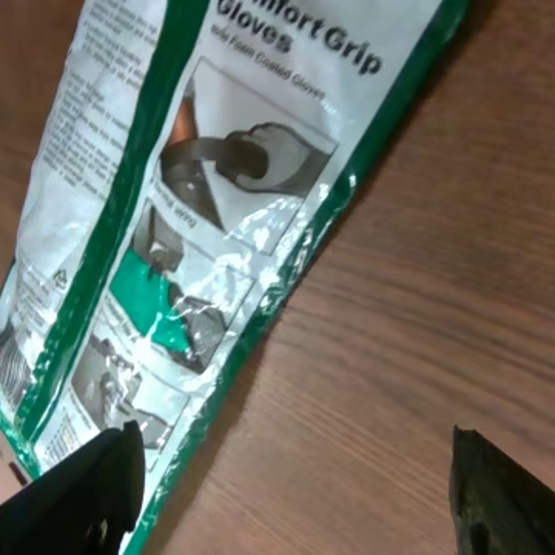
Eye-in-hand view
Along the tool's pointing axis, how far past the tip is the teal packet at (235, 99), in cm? 8.0
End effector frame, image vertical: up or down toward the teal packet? up
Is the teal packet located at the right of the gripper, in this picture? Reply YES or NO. NO
